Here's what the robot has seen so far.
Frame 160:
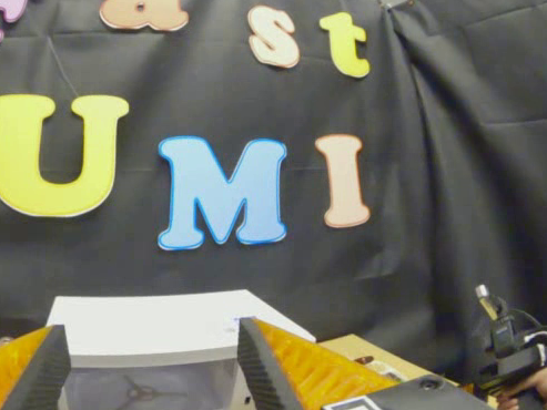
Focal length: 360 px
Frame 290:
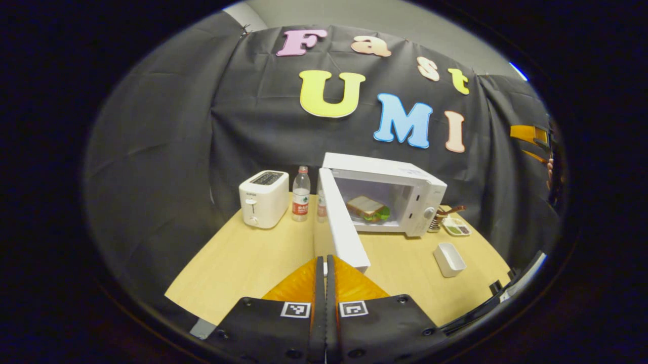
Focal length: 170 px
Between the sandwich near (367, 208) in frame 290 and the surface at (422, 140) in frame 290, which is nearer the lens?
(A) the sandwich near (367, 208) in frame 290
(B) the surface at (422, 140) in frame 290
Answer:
A
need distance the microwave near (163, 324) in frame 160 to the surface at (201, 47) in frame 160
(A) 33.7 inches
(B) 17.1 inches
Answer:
A
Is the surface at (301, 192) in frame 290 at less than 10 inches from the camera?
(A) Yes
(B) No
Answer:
B
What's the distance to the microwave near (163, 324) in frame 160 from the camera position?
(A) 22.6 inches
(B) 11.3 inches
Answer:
A
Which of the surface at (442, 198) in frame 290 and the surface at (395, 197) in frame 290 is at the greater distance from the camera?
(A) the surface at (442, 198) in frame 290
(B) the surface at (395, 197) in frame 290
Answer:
B
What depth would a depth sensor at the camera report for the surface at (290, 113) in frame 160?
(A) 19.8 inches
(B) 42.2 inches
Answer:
B
